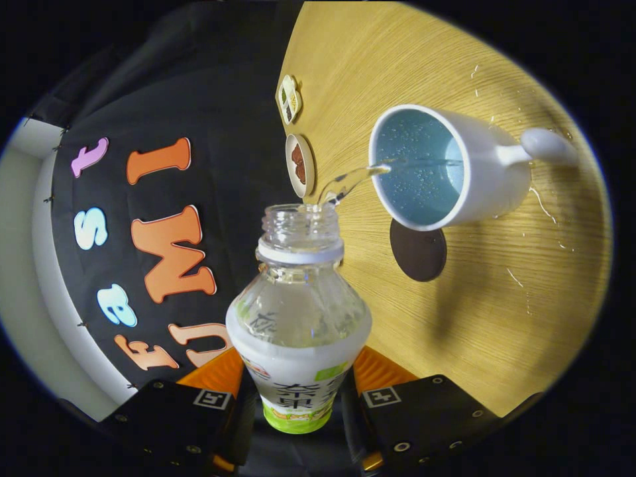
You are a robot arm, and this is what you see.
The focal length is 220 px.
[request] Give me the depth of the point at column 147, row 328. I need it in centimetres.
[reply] Its depth is about 62.9cm.
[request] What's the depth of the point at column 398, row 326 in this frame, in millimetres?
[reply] About 296mm.
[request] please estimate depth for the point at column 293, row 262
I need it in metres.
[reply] About 0.074m from the camera.
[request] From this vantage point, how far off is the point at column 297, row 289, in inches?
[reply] Close to 3.1in.
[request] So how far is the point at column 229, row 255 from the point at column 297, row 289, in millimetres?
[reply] I get 689mm.
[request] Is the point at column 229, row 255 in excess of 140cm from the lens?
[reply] no
